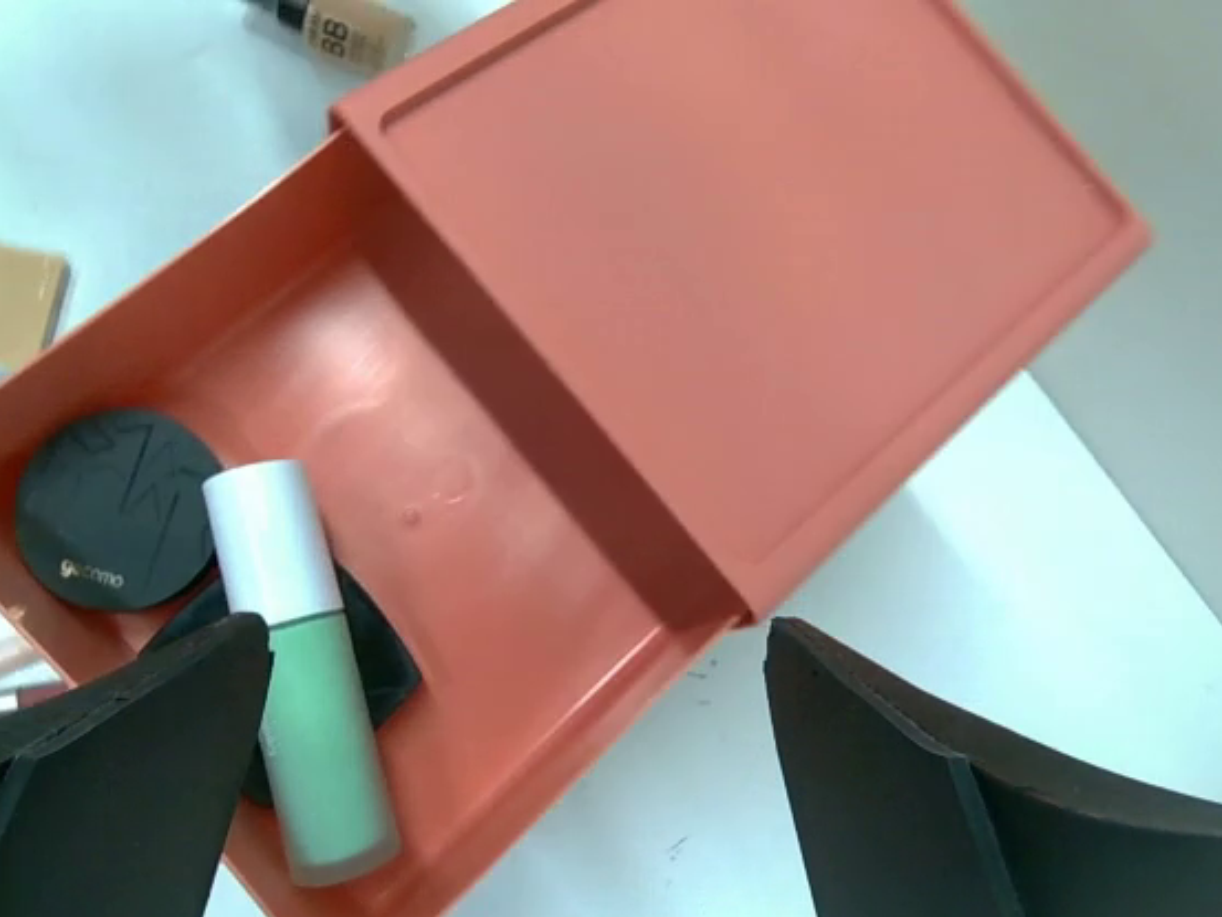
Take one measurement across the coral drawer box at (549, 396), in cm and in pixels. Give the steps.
Real size ~ 18.2 cm
Edge pixels: (324, 145), (749, 619)
Size in the image = sqrt((749 - 324)**2 + (619 - 145)**2) = 637 px
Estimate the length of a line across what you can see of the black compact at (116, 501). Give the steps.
Real size ~ 6.1 cm
Edge pixels: (108, 607), (124, 409)
Size in the image = sqrt((124 - 108)**2 + (607 - 409)**2) = 199 px
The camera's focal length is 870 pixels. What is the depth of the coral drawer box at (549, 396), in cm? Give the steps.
Depth = focal length * real size / size in the image = 870 * 18.2 / 637 = 24.9 cm
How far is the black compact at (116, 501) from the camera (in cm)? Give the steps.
Depth = focal length * real size / size in the image = 870 * 6.1 / 199 = 26.7 cm
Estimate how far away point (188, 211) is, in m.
0.450
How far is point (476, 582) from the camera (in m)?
0.291
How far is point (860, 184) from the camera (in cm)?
27.1
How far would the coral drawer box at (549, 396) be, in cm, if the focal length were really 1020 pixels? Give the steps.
Depth = focal length * real size / size in the image = 1020 * 18.2 / 637 = 29.1 cm
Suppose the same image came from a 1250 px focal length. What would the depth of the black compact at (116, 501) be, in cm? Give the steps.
Depth = focal length * real size / size in the image = 1250 * 6.1 / 199 = 38.3 cm
